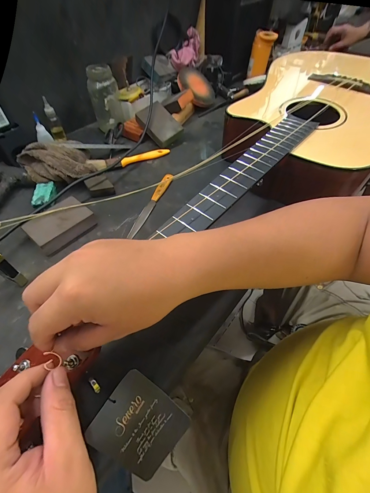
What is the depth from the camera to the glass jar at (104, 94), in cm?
58.3
